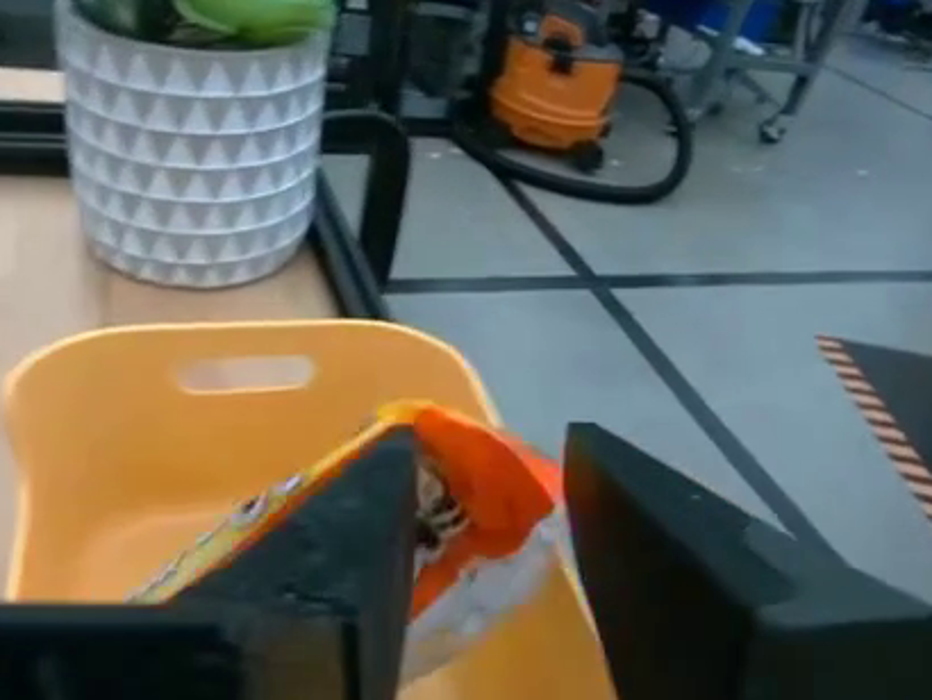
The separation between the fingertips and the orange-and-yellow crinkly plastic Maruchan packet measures 0.5 centimeters.
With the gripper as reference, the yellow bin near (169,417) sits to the left.
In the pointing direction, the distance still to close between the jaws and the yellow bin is 12.3 centimeters.
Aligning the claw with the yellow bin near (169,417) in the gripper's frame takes 9.3 centimeters to the left and 5.9 centimeters down.
